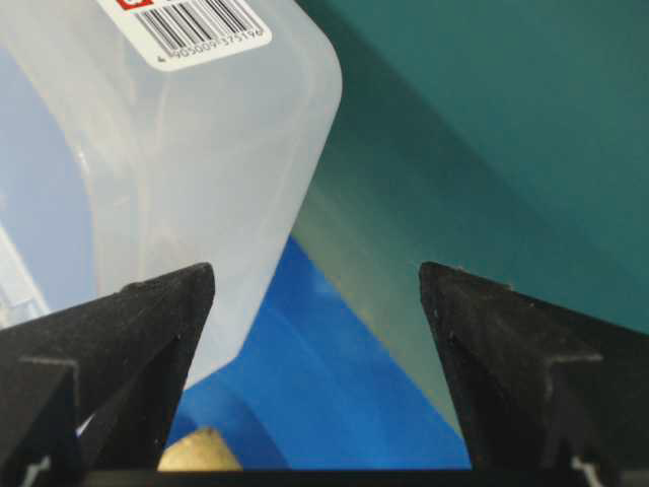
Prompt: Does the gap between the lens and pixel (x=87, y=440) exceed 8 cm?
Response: Yes.

